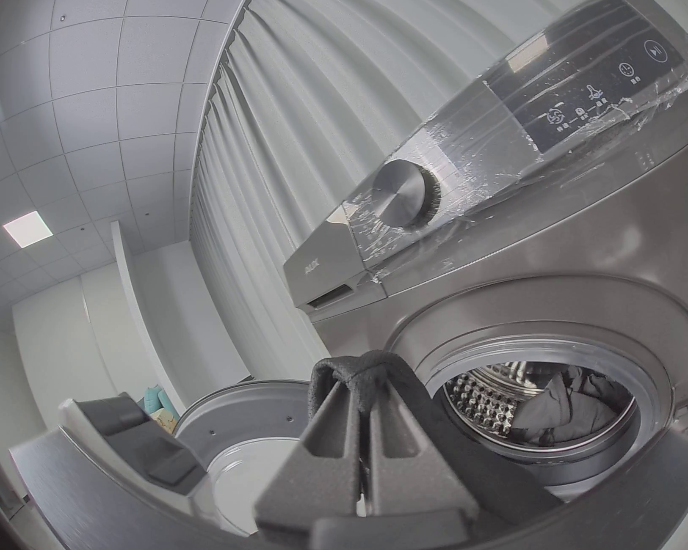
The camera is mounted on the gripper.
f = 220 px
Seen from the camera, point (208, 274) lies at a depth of 132.9 in.
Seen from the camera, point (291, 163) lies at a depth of 41.9 in.
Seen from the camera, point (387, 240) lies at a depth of 8.4 in.
